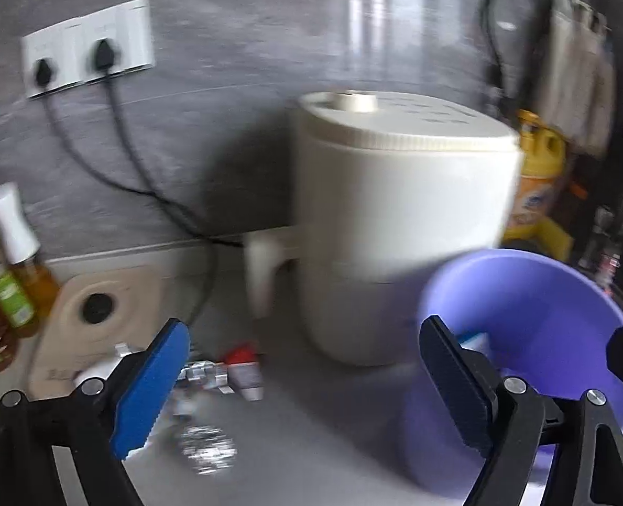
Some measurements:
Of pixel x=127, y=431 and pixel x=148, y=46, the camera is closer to pixel x=127, y=431.
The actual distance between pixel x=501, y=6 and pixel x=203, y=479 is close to 72.4 cm.
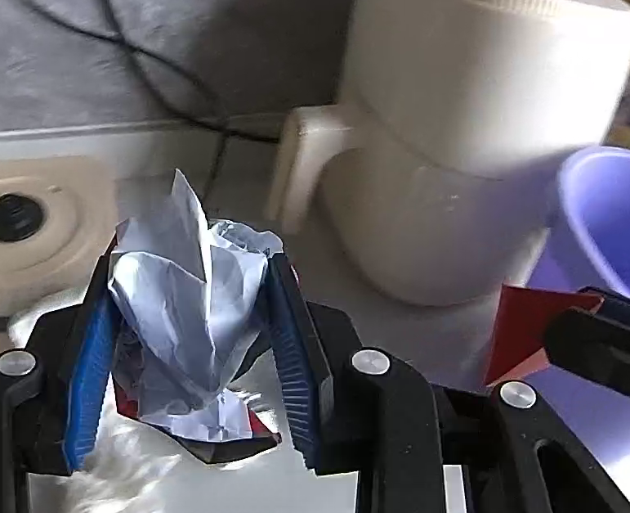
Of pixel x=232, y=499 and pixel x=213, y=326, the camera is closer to pixel x=213, y=326.
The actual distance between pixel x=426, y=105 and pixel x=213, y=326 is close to 24.4 cm.
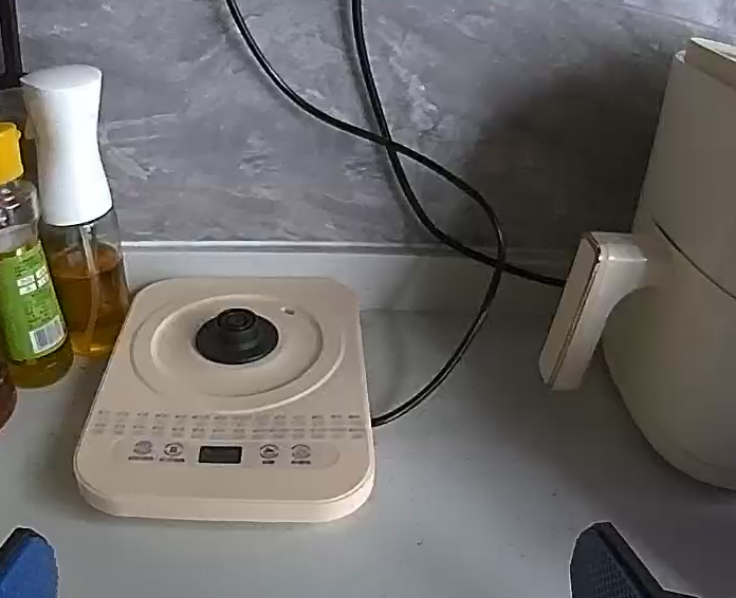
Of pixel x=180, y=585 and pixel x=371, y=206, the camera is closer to pixel x=180, y=585.
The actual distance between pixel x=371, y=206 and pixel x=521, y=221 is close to 12.2 cm.
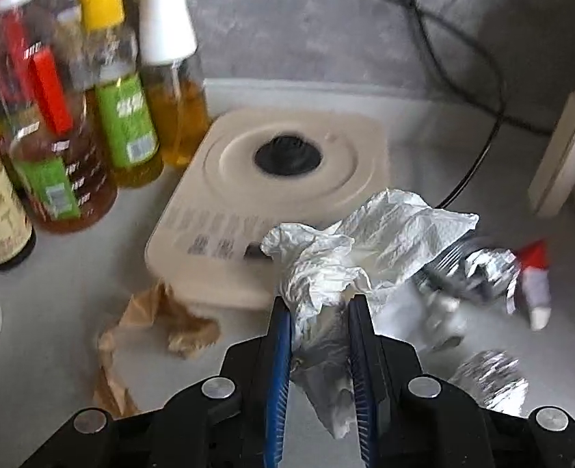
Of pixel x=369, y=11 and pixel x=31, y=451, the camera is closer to pixel x=31, y=451.
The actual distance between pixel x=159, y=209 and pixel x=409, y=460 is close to 32.5 cm.
